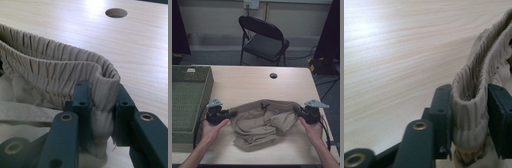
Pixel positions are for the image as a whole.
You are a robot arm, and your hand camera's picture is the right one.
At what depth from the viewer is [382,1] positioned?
30.0 centimetres

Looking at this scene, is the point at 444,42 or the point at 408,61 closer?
the point at 408,61

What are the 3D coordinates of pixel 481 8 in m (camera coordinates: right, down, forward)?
(0.124, -0.174, 0.381)

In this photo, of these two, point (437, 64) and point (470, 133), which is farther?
point (437, 64)

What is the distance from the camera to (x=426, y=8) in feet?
1.048

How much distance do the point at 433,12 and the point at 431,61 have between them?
0.135m

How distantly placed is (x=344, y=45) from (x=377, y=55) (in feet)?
0.127

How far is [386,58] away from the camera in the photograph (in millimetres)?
215

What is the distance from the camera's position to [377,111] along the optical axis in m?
0.168

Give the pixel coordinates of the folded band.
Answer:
(469, 111)

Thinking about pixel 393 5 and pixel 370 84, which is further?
pixel 393 5

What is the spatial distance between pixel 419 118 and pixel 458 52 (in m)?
0.126

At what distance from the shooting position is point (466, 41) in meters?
0.278

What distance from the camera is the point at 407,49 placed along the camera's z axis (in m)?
0.233

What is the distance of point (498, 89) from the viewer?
92mm

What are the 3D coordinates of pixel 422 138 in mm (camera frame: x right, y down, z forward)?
(-2, 20, 64)

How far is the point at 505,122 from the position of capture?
0.230 ft

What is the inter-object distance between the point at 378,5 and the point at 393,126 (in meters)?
0.213
